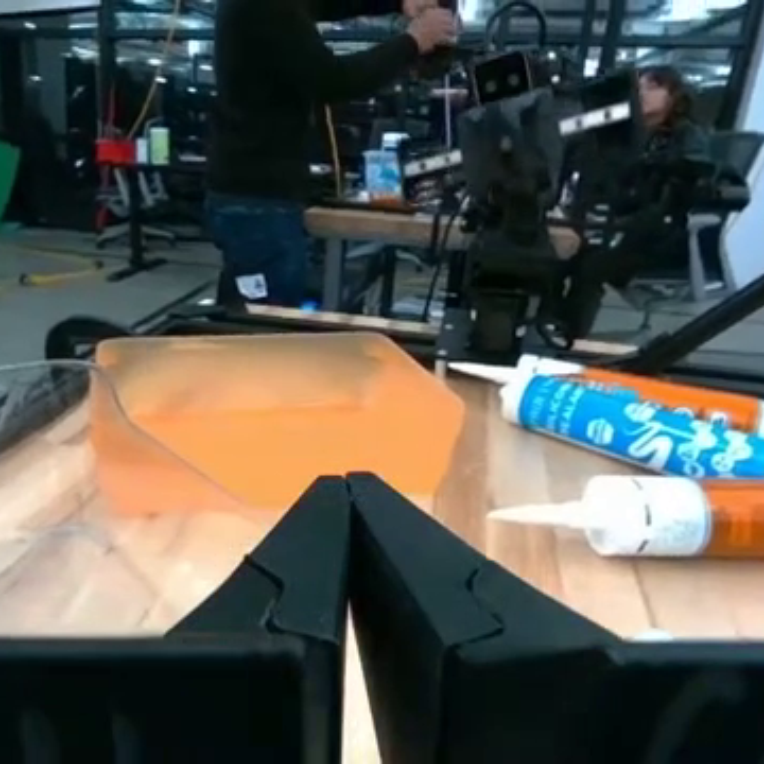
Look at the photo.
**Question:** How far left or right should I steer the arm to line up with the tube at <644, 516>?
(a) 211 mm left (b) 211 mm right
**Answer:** b

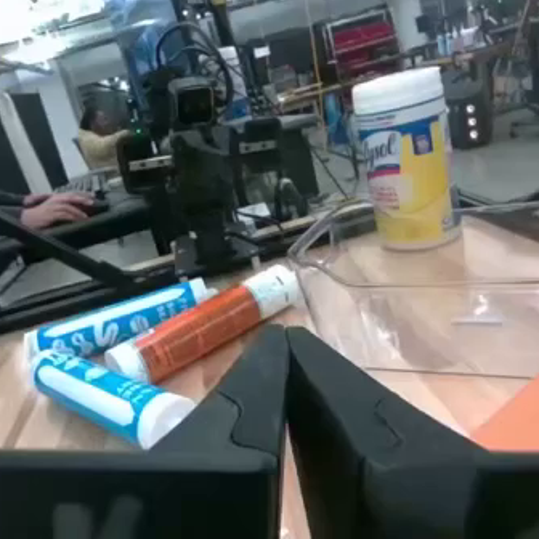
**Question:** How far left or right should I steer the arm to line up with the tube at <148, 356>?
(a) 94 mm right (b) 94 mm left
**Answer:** b

